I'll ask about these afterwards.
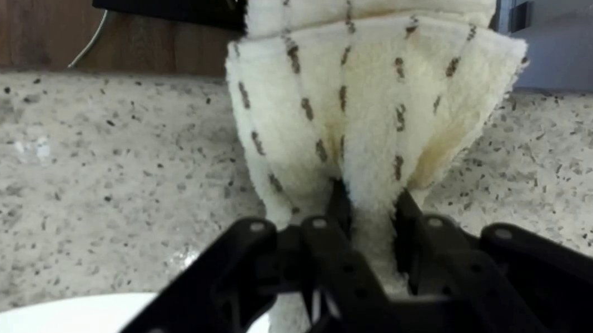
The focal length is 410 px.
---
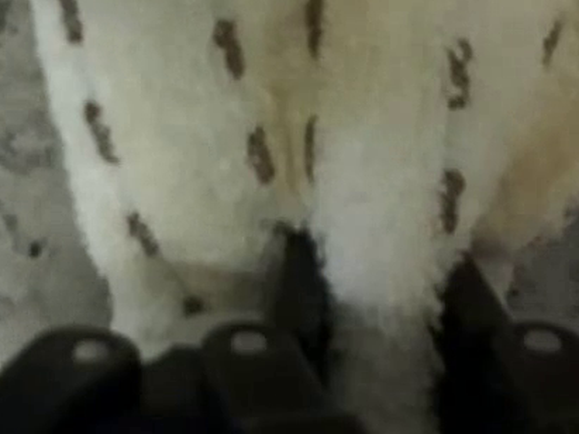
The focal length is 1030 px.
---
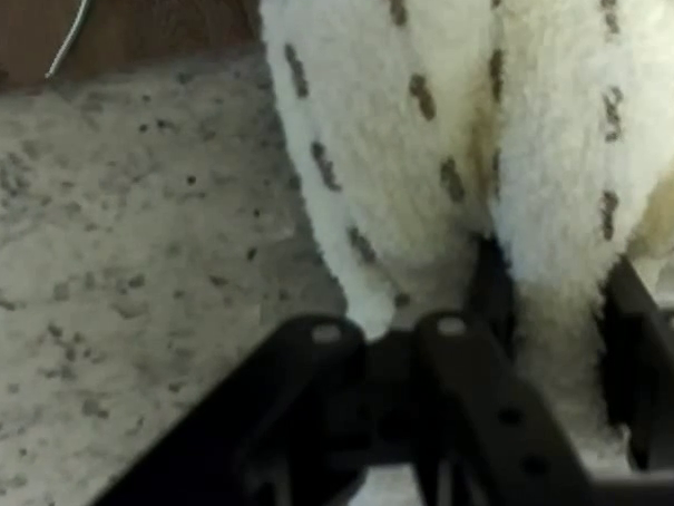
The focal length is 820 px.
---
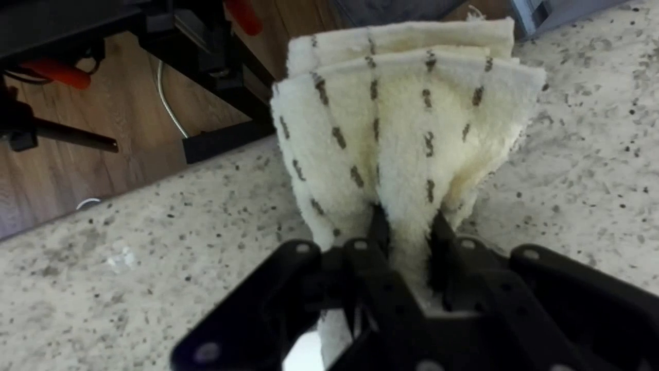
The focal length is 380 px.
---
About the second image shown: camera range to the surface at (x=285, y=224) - 15.1 cm.
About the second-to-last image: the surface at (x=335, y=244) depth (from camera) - 15.9 cm.
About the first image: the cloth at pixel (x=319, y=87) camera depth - 14.4 cm.
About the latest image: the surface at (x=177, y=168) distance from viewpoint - 112.7 cm.
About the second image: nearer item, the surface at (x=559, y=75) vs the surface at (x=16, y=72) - The surface at (x=559, y=75).
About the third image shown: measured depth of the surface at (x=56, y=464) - 18.9 cm.
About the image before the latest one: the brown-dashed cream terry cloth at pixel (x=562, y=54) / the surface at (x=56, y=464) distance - 13.9 cm.
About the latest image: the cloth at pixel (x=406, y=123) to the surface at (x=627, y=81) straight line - 11.2 cm.
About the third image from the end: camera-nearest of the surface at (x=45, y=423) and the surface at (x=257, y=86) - The surface at (x=45, y=423).
